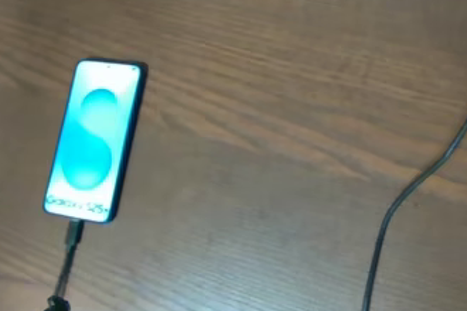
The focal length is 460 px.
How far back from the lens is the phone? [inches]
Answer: roughly 17.8 inches
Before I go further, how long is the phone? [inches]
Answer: roughly 6.2 inches
